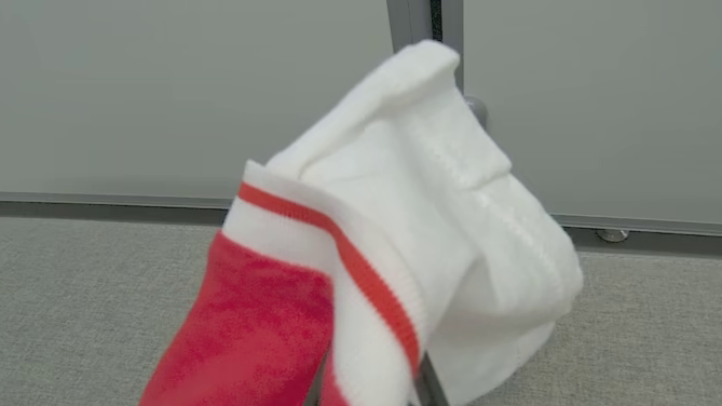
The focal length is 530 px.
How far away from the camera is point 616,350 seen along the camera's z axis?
7.68 inches

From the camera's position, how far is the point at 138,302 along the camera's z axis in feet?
0.807

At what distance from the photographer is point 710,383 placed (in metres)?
0.180

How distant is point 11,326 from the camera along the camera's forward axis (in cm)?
24.7

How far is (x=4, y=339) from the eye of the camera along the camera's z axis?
24.1 centimetres

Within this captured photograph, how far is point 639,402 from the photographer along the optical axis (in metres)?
0.178

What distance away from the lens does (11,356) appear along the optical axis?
0.232 metres

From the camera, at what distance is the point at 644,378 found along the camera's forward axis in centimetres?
18.5
